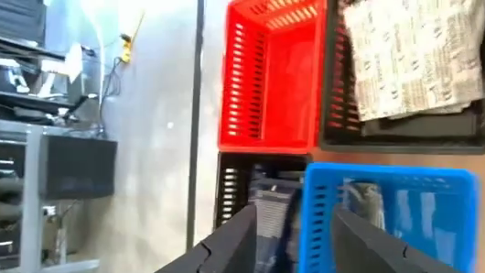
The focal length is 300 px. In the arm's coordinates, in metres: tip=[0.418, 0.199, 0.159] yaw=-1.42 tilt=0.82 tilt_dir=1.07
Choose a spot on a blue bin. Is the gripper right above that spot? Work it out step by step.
Blue bin: pixel (391, 220)
Going straight down, the gripper lands at: (412, 210)
Gap right in the image ≈ -0.016 m
Gap up in the image ≈ -0.008 m
Image right, in the arm's axes = (cos(yaw), sin(yaw)) = (cos(-1.42), sin(-1.42)) = (0.150, -0.989)
Image up, in the arm's axes = (-sin(yaw), cos(yaw)) = (0.989, 0.150)
Move = gap right × image right + gap up × image up = -0.016 × (0.150, -0.989) + (-0.008) × (0.989, 0.150) = (-0.010, 0.015) m
New position = tip + move = (0.418, 0.199) + (-0.010, 0.015) = (0.408, 0.214) m
Length of the move = √((-0.010)² + 0.015²) = 0.018 m
Lined up (within 0.02 m)? 0.018 < 0.02, so yes
